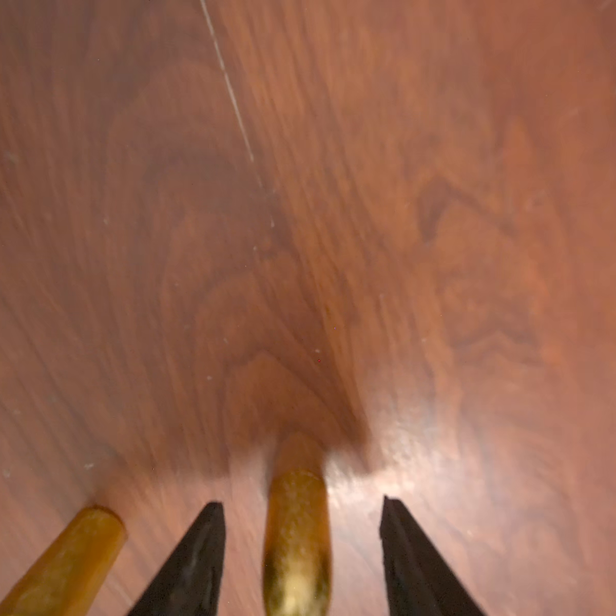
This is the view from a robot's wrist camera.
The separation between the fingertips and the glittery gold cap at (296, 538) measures 0.8 centimetres.
